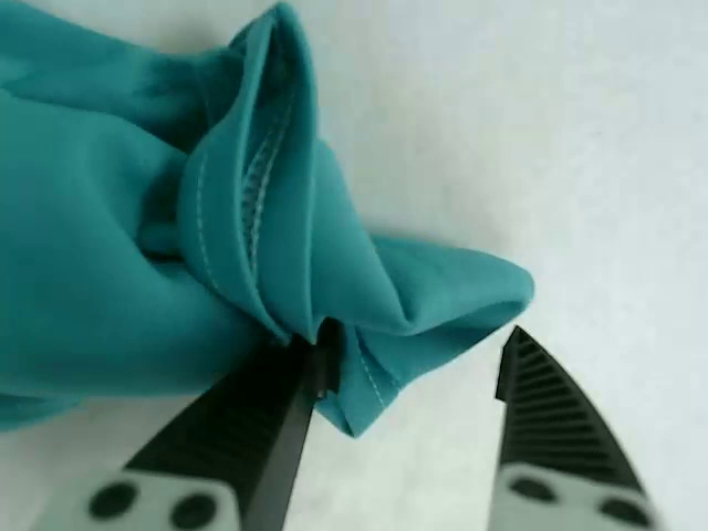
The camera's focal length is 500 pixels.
Determine the distance from point (167, 60) to point (252, 358). Give it in cm. Round it. Answer: 7 centimeters
which of point (615, 199) and point (252, 358) does the camera see from farther away Answer: point (615, 199)
For point (668, 365) and point (167, 60), whose distance to the camera is larger? Answer: point (668, 365)
Q: distance between point (553, 264) and point (668, 365) (cm)? Round it. Answer: 5 centimeters
From the camera's viewpoint, is point (553, 264) closer in than point (303, 267)? Yes or no? Answer: no
Depth of point (293, 155) from the viewer (cm)? Round it. Answer: 11 centimeters
What distance is there between point (615, 199) and point (303, 267) (cm)? Round it. Answer: 9 centimeters
